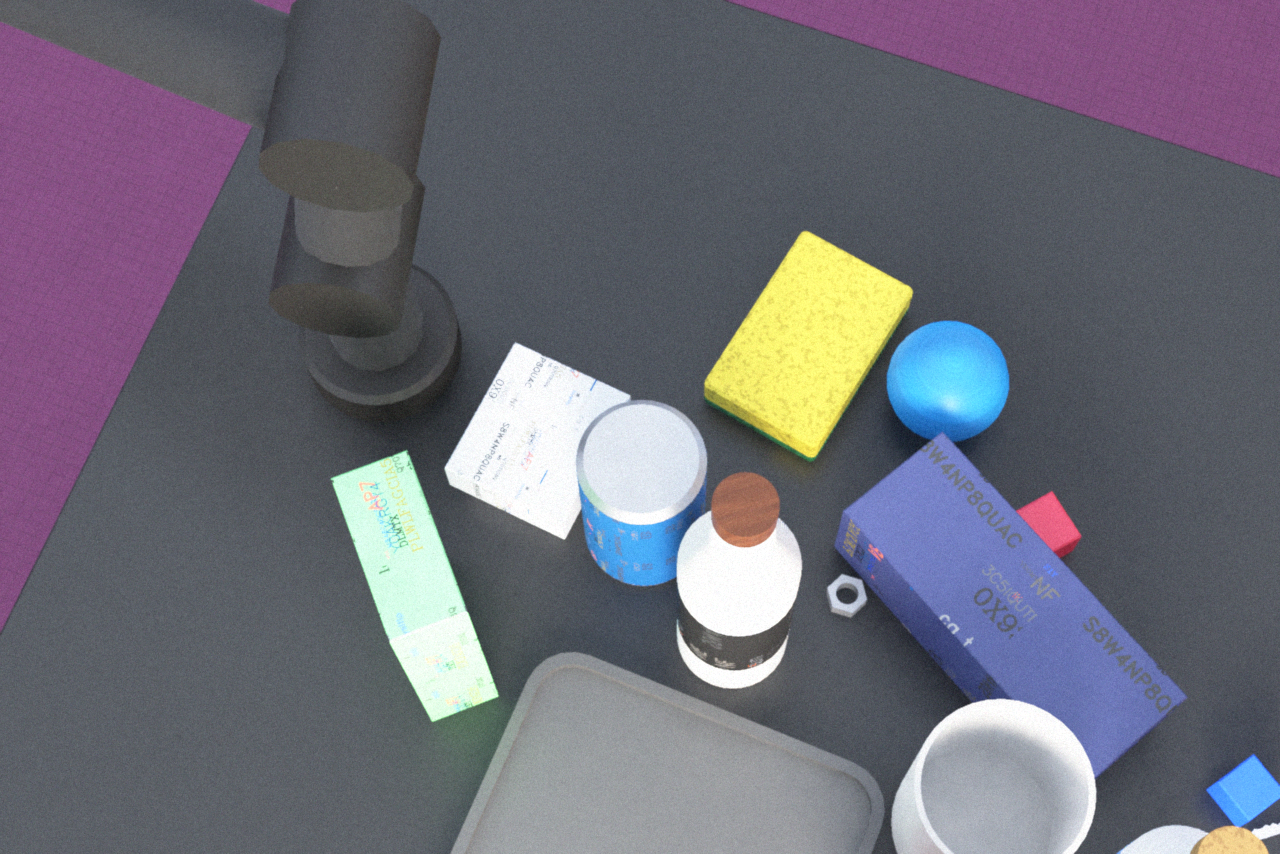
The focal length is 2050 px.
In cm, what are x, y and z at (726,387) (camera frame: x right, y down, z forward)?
(4.8, -2.2, 114.0)

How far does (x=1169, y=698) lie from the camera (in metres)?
1.036

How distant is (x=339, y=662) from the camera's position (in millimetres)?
1118

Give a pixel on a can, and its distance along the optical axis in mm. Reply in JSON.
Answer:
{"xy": [640, 488], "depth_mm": 1021}

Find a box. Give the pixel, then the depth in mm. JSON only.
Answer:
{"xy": [414, 585], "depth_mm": 949}

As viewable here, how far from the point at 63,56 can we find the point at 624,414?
4.391 ft

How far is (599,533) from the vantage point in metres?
1.063

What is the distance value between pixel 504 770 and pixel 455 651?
12.3 cm

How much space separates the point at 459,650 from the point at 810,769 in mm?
214

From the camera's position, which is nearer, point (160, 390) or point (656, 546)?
point (656, 546)

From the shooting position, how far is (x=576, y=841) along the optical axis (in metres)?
1.080

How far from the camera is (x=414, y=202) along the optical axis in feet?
3.417

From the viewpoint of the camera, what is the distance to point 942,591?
41.61 inches

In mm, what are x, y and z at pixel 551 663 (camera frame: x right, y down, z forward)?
(-48, 127, 1105)

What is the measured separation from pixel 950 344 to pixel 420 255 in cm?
31.6

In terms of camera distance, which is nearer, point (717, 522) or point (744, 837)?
point (717, 522)

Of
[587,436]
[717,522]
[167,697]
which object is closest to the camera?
[717,522]

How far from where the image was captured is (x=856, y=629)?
112.0cm

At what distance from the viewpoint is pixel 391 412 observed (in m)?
1.149
